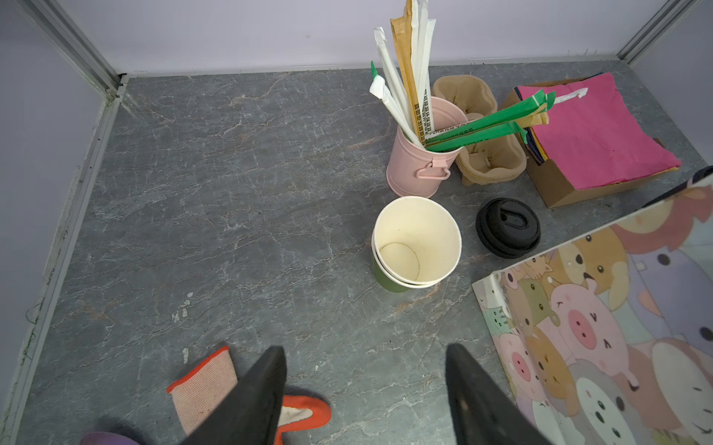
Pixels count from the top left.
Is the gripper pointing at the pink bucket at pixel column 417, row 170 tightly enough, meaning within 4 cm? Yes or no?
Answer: No
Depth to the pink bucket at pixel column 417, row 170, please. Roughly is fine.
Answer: Roughly 34 cm
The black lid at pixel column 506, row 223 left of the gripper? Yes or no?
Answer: No
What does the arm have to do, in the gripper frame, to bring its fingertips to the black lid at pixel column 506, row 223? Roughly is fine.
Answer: Right 22 cm, down 8 cm, forward 26 cm
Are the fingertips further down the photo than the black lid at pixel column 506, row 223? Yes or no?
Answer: Yes
